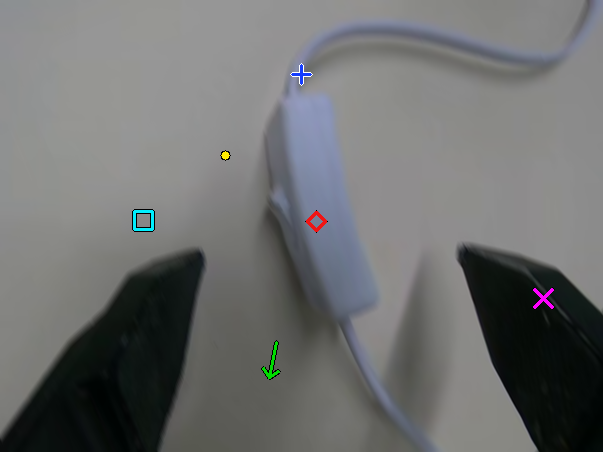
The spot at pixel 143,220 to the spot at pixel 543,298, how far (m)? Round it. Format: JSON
{"estimate_m": 0.10}
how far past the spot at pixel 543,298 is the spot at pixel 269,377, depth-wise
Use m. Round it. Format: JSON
{"estimate_m": 0.04}
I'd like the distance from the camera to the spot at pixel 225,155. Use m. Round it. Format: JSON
{"estimate_m": 0.11}
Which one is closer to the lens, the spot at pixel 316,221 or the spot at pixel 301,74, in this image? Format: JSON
{"estimate": "spot at pixel 316,221"}
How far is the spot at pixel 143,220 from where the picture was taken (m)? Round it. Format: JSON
{"estimate_m": 0.10}
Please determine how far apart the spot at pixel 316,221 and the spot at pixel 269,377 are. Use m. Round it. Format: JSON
{"estimate_m": 0.05}
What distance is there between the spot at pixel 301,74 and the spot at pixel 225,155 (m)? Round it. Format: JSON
{"estimate_m": 0.04}
